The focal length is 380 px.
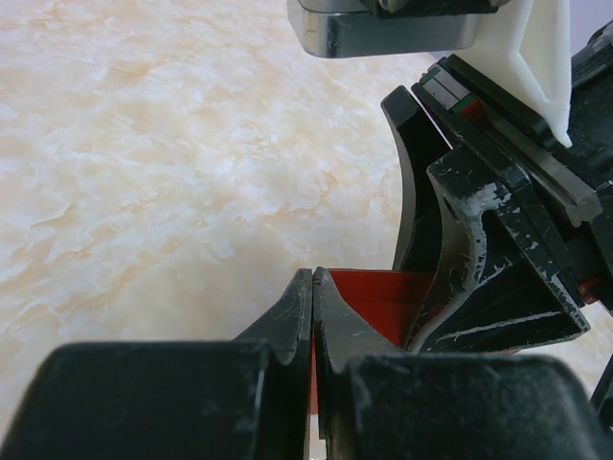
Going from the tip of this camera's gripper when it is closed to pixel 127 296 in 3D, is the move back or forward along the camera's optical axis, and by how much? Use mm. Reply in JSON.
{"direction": "forward", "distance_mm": 68}

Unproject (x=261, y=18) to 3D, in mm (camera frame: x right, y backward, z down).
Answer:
(-68, -512, -292)

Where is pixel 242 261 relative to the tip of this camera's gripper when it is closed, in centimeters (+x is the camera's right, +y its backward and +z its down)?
(-4.9, -11.2, 0.2)

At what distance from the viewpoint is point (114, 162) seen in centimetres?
27.2

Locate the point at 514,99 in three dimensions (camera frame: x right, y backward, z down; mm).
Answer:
(51, -94, -33)

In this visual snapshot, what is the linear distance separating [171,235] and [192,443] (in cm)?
23.9

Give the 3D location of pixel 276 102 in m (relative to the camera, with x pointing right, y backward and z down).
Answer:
(-0.037, -0.397, -0.137)

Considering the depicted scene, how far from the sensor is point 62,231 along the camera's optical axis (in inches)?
8.91

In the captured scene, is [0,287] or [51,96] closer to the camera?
[0,287]

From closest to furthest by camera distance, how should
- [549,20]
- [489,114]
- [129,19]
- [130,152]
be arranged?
[549,20] → [489,114] → [130,152] → [129,19]

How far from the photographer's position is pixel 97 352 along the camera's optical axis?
0.03m

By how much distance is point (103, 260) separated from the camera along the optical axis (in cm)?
22.5

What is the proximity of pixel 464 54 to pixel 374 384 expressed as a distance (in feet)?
0.35

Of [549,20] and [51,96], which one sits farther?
[51,96]

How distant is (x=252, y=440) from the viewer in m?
0.03

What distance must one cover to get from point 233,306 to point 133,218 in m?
0.09

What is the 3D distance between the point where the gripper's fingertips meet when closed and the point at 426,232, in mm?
50

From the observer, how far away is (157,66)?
36.0 centimetres

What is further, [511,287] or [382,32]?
[511,287]

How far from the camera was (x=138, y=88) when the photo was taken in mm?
331

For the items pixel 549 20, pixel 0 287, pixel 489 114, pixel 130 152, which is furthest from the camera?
pixel 130 152

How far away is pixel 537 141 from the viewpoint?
0.09 m

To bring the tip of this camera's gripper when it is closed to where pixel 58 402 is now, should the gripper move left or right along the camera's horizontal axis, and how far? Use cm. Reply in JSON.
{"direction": "left", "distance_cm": 2.2}

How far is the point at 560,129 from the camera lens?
0.09 meters

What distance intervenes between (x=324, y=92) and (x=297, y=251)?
24.6 centimetres

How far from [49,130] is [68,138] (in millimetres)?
14

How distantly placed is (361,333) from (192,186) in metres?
0.23
